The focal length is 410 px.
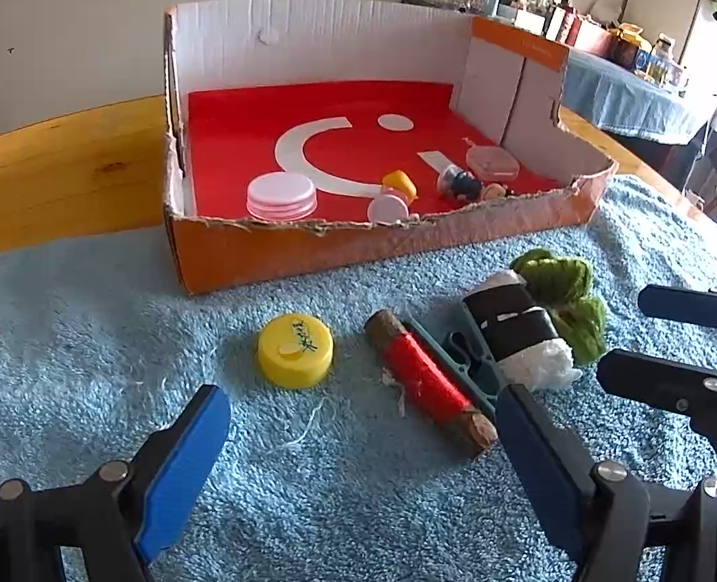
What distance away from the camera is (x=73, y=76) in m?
0.89

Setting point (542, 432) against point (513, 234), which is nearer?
point (542, 432)

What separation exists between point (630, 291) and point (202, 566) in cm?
26.7

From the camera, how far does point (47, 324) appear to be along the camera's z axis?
0.496ft

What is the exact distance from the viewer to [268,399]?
0.480ft

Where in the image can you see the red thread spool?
[430, 381]

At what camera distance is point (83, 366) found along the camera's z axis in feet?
0.46

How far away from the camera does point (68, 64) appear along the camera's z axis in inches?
33.48

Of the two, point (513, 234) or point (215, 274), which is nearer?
point (215, 274)

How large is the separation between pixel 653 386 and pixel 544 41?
10.72 inches

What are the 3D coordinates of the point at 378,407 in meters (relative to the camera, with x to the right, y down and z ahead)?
(0.008, 0.045, 0.151)

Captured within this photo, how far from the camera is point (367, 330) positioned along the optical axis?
0.17m

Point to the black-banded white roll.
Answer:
(516,332)

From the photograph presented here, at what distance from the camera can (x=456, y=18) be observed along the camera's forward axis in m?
0.31

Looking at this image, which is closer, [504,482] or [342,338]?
[504,482]

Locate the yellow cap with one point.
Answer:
(296, 351)

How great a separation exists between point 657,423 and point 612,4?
2.06 meters

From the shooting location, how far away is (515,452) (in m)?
0.09

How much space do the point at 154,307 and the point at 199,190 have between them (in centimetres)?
9.3

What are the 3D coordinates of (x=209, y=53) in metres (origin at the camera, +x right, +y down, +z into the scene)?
(-0.119, -0.188, 0.264)
